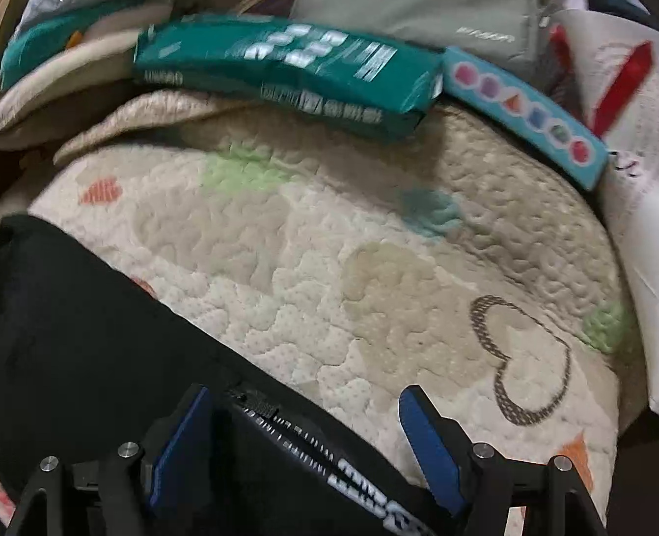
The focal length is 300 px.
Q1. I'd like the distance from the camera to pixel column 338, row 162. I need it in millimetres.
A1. 258

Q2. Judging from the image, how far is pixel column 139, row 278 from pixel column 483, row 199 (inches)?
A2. 11.1

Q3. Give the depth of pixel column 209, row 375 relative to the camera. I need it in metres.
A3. 0.131

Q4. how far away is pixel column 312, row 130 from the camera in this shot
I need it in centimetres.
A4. 25.3

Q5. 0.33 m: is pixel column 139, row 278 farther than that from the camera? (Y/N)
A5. N.

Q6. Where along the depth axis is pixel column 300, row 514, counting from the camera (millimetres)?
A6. 94

